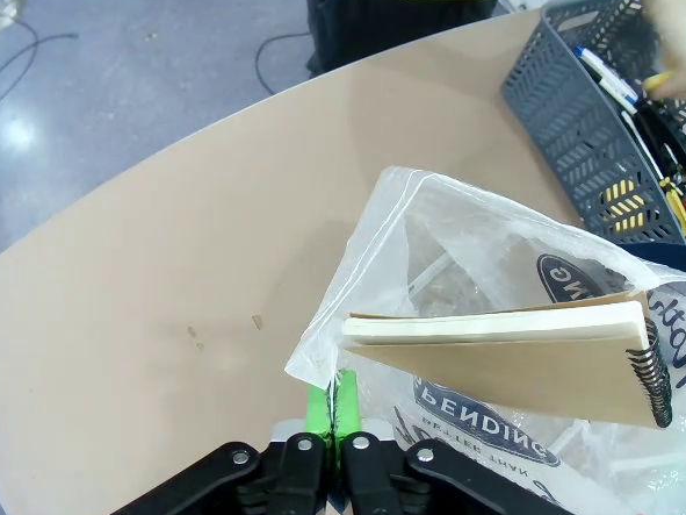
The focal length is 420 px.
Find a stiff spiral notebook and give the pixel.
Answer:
[505, 364]

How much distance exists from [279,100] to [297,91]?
0.071ft

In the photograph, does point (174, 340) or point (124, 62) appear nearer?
point (174, 340)

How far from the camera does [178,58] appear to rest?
4.635ft

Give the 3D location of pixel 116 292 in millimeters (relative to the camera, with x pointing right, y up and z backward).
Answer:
(-205, -30, -344)

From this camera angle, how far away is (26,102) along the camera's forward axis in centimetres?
133.9

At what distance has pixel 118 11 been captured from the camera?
4.756 ft

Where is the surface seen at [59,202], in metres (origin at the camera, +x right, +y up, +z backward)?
(-1.020, 0.207, -1.274)

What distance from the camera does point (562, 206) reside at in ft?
1.344

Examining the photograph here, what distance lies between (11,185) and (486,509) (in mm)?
1821

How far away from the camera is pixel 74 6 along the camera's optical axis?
145.0 cm

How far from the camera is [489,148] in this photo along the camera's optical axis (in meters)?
0.412

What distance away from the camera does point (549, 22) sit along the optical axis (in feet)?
0.908

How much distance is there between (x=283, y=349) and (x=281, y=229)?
0.106 meters

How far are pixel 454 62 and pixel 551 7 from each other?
0.554 ft

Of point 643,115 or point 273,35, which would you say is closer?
point 643,115

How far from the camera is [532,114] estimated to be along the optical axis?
36.1cm

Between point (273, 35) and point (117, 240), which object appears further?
point (273, 35)
